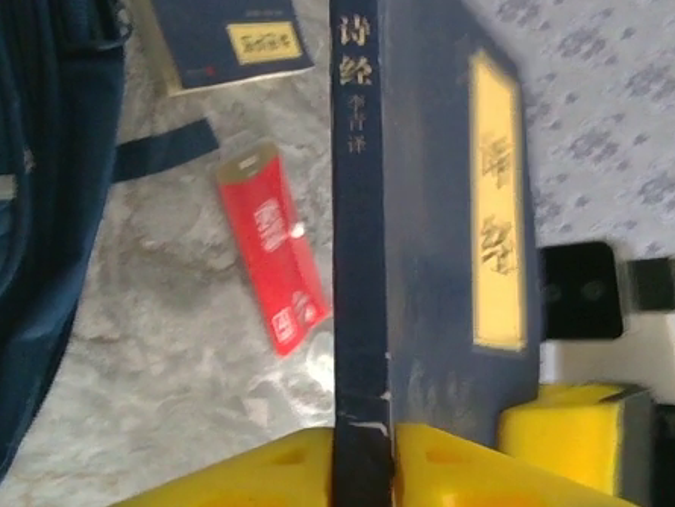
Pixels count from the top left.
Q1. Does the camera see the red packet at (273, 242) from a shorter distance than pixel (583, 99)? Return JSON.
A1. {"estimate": true}

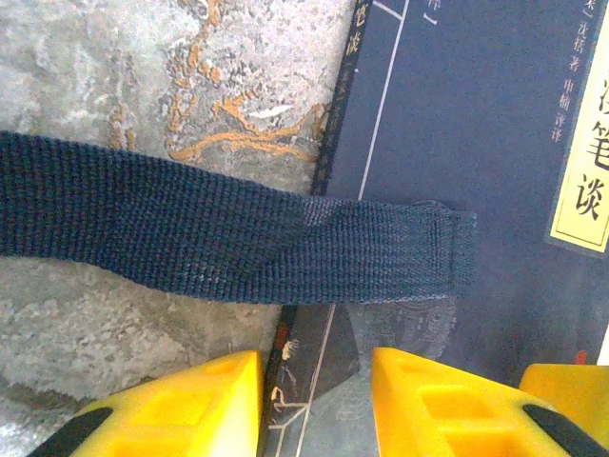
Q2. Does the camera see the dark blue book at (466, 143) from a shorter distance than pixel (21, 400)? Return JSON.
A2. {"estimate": false}

